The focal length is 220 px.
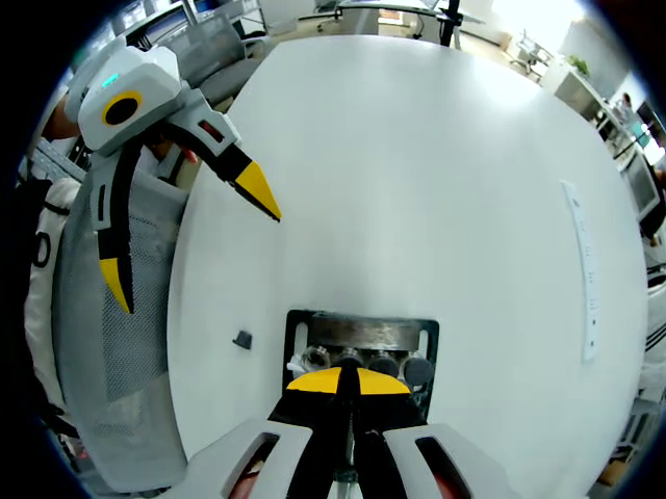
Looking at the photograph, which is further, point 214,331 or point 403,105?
point 403,105

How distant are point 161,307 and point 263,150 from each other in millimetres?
249

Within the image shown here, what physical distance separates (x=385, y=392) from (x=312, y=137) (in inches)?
10.68

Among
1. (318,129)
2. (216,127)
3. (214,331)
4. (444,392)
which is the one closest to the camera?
(216,127)

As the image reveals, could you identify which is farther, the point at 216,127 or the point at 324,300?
the point at 324,300

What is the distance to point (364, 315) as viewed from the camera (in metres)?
0.195

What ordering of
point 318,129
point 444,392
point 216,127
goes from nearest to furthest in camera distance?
point 216,127 → point 444,392 → point 318,129

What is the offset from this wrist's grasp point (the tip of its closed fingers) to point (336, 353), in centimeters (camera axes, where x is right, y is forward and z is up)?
(-0.9, 1.9, 0.0)

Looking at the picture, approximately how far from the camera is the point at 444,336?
187mm

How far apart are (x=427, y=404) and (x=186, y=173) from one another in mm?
1634

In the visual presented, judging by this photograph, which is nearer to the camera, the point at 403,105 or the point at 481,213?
the point at 481,213

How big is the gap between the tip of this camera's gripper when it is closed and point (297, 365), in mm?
44

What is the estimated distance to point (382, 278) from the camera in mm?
201

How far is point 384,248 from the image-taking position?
0.207m

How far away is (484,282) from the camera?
0.195 metres

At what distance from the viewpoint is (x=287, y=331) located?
0.625 ft

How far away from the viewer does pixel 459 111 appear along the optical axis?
24.7 cm

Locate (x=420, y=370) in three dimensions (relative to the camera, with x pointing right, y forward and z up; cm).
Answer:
(4.9, 12.4, -6.7)

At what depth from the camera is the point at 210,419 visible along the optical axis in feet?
0.578

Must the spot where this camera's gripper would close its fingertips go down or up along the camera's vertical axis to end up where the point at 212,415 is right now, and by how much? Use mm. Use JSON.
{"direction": "down", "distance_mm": 111}

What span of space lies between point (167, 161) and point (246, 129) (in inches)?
52.94

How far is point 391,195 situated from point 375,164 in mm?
44

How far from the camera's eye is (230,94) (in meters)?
0.829

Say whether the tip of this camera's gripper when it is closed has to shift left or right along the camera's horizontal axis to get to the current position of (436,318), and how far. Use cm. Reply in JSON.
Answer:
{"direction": "right", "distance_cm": 8.3}

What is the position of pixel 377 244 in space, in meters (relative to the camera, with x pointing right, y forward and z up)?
(0.032, 0.208, 0.019)

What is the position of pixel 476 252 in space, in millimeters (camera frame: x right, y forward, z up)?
(138, 202, 14)

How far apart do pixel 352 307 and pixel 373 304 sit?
0.019m
